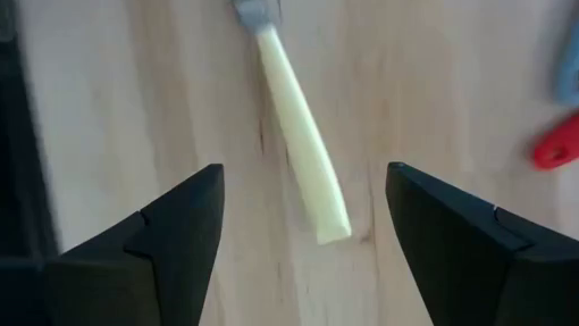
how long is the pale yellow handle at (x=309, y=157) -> 0.112 m
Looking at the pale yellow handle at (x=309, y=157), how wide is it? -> 0.017 m
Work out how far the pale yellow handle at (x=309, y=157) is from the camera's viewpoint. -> 0.190 m
